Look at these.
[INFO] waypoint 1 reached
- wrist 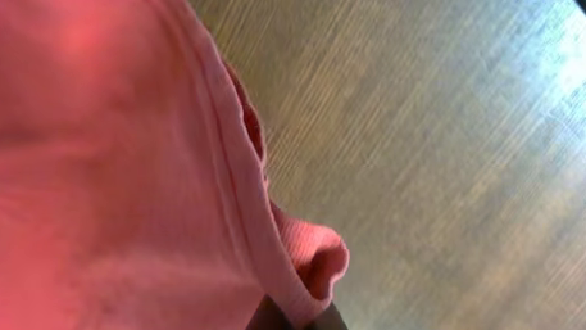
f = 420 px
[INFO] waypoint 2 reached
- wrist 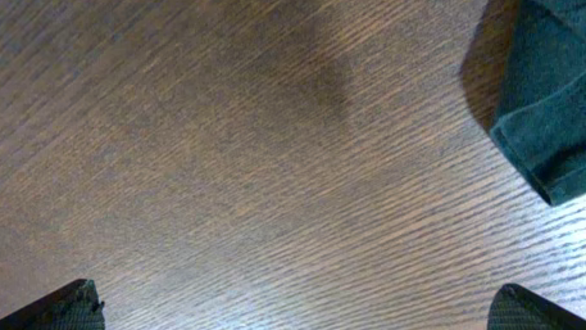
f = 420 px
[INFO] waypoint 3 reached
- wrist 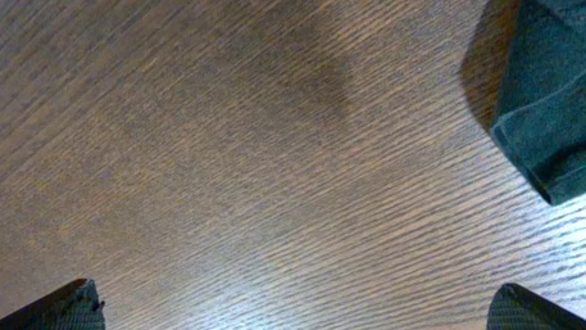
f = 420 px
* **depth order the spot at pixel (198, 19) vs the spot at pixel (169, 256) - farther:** The spot at pixel (169, 256).
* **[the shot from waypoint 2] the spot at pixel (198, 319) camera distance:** 0.200 m.
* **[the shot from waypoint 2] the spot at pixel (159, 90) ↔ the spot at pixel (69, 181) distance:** 0.065 m.
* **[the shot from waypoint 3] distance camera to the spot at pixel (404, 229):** 0.157 m.
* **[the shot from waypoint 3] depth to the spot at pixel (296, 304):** 0.183 m.
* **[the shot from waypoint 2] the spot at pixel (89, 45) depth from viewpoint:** 0.151 m.
